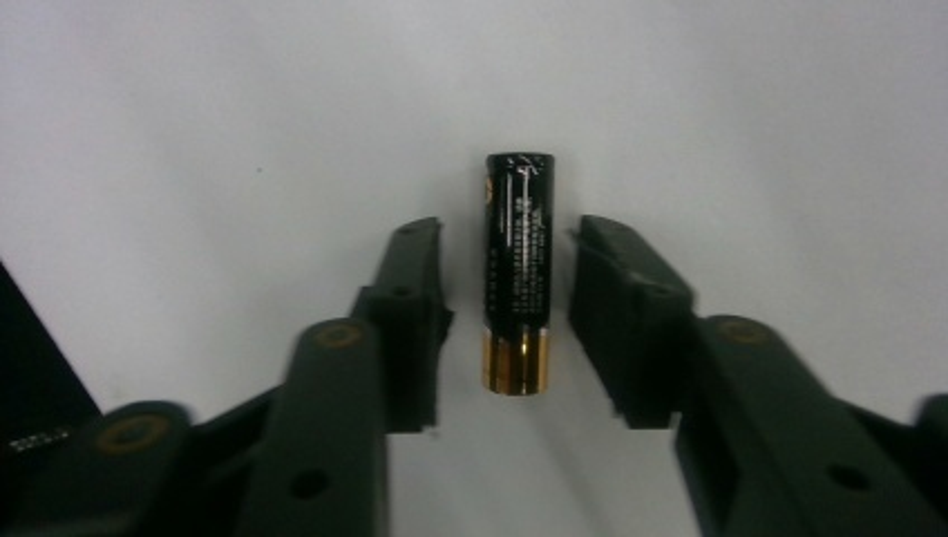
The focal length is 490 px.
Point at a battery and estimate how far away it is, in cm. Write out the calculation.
Position in the image: (515, 289)
Opposite edges: (515, 395), (520, 153)
Apparent span = sqrt((520 - 515)**2 + (395 - 153)**2) = 242 px
Physical span ~ 4.8 cm
Distance from the camera = focal length * physical span / apparent span = 490 * 4.8 / 242 = 9.7 cm
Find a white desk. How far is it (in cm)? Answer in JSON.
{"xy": [224, 135], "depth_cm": 10.9}
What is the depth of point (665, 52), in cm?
10.0
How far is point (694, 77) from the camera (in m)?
0.101
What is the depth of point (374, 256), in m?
0.111
